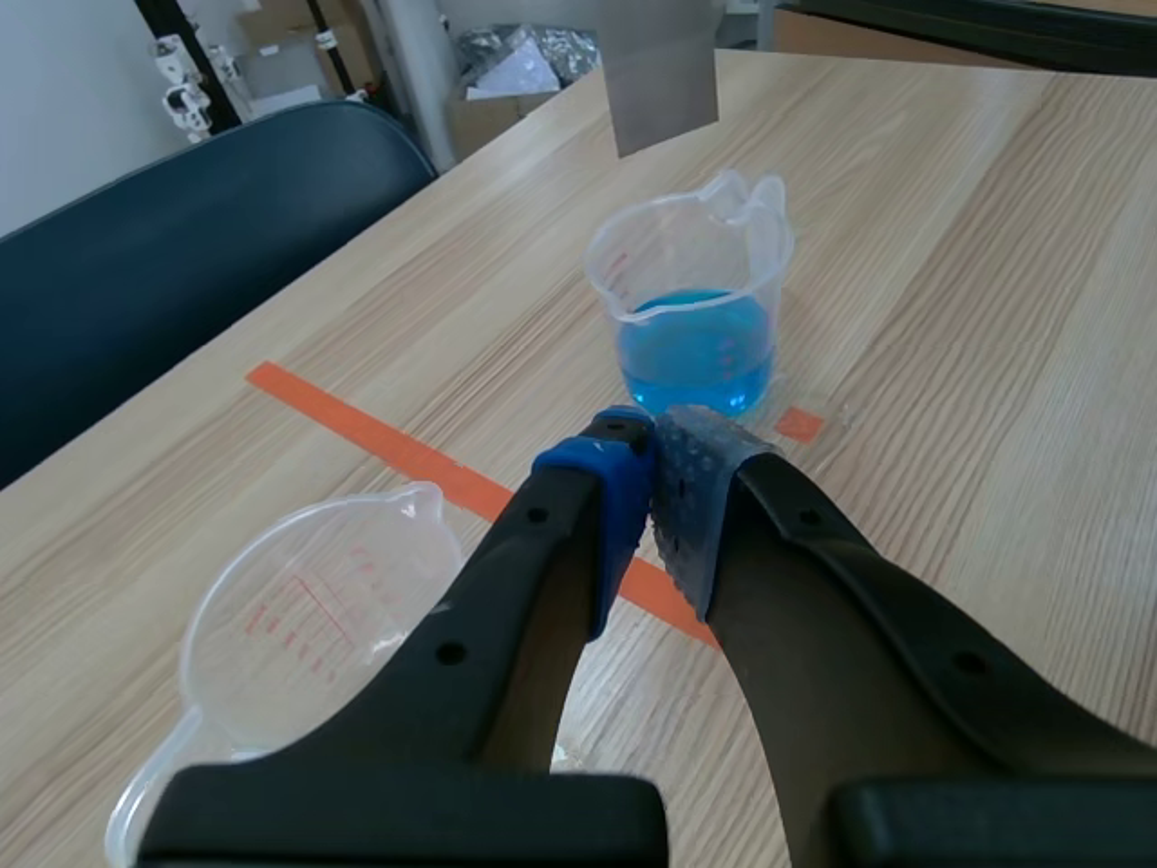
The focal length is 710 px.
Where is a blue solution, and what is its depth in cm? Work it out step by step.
Pixel: (709, 357)
Opposite edges: (625, 378), (772, 349)
Size in pixels = √((772 − 625)² + (378 − 349)²) = 150 px
True size ≈ 7.1 cm
Distance from the camera = focal length × true size ÷ size in pixels = 710 × 7.1 ÷ 150 = 33.6 cm
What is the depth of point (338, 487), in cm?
38.0
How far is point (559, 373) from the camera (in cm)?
41.0
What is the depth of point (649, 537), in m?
0.319
